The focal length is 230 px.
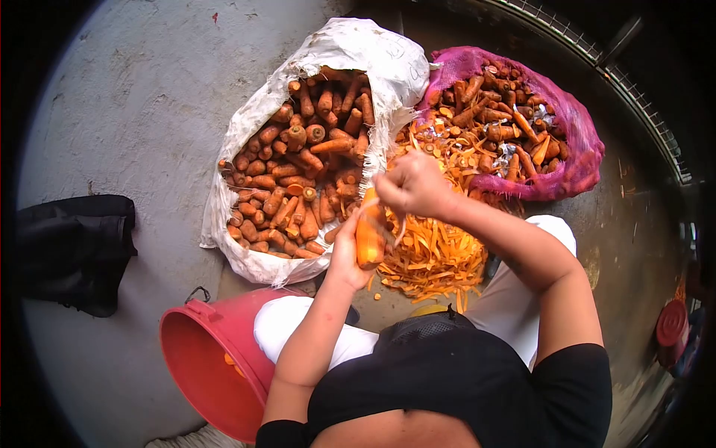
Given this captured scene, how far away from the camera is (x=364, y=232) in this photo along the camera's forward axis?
329 millimetres

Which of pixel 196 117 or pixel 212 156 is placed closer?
pixel 196 117

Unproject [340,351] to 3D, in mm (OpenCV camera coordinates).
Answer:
(-50, 222, 393)

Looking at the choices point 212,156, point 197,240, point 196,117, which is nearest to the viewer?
point 196,117

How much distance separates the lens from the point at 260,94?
2.007 feet

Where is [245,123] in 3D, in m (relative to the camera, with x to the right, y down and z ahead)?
(-0.402, -0.369, 0.615)

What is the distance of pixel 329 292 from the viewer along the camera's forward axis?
31.0 cm

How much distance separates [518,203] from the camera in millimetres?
733

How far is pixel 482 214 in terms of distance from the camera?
0.865ft

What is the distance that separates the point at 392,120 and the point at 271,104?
0.392 metres

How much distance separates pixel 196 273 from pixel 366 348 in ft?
2.857

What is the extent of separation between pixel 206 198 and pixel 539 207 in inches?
52.47

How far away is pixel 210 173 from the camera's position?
71.3cm

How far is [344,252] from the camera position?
1.037 feet

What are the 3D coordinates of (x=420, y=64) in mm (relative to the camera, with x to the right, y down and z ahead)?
(179, -563, 583)

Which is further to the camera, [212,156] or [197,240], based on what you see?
[197,240]

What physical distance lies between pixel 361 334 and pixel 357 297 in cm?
41.2

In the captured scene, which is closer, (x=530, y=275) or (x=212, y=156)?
(x=530, y=275)

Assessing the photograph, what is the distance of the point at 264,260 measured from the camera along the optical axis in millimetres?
744

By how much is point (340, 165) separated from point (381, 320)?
615 millimetres

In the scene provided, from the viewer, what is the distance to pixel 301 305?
0.397 meters

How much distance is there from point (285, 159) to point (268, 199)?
0.527ft

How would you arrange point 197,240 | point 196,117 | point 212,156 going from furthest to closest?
point 197,240
point 212,156
point 196,117
